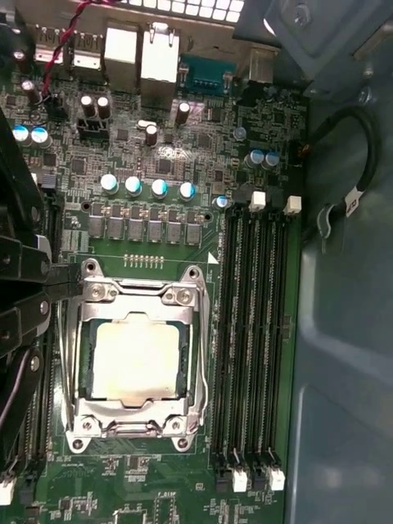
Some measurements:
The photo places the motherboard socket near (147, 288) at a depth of 0.174 m.
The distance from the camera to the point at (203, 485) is 0.181 m.
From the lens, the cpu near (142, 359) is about 0.169 m away.
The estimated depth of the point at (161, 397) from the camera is 0.171 m.
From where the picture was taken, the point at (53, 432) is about 0.169 m away.
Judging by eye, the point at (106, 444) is 0.173 m from the camera.
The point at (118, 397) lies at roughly 0.168 m from the camera.
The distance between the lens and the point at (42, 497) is 0.168 m.
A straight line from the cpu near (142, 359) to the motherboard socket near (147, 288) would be 0.037 m long.
